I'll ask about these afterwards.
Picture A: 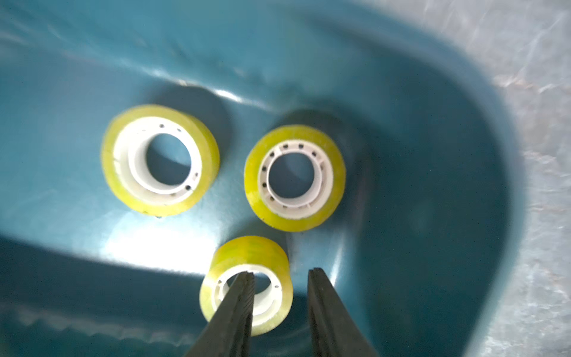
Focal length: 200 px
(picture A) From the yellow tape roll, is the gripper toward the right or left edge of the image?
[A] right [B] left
A
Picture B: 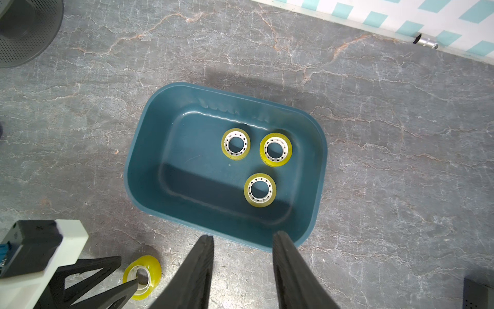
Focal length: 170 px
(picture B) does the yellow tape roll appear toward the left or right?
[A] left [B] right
A
